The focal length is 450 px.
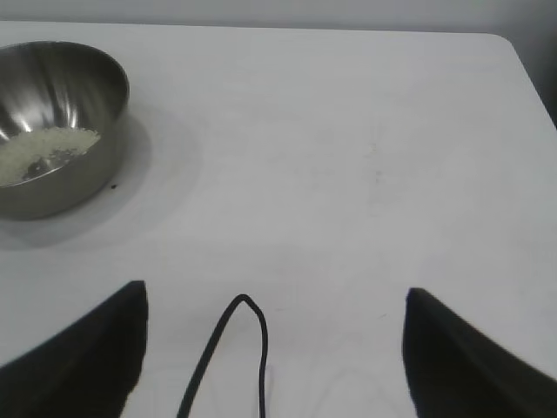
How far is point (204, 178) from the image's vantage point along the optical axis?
45.2 centimetres

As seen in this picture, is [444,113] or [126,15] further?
[126,15]

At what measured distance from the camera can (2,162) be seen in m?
0.455

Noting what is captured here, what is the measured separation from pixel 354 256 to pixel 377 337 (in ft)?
0.241

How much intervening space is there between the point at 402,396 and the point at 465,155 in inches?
10.39

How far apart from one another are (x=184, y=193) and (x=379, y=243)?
0.631ft

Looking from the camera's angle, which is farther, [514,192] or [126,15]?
[126,15]

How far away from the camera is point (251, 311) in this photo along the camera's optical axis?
0.349m

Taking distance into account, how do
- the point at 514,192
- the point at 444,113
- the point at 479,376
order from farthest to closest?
the point at 444,113
the point at 514,192
the point at 479,376

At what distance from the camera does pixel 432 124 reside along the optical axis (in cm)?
50.0

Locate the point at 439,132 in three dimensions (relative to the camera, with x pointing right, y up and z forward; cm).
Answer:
(17.2, 7.3, 49.1)

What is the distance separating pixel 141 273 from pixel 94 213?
0.294ft

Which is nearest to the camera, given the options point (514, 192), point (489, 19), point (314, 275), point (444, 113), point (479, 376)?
point (479, 376)

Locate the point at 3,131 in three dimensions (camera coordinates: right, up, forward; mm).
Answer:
(-290, 72, 469)

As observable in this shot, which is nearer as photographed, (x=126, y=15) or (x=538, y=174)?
(x=538, y=174)

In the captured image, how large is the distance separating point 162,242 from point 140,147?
0.138 meters

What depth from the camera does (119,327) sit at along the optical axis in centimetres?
9.7

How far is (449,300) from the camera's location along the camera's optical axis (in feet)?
1.160

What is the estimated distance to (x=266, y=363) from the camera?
323 millimetres

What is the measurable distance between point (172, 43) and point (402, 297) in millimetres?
472

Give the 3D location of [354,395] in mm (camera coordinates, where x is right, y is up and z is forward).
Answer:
(50, -134, 307)

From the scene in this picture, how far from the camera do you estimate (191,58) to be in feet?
1.969

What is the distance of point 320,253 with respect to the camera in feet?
1.267
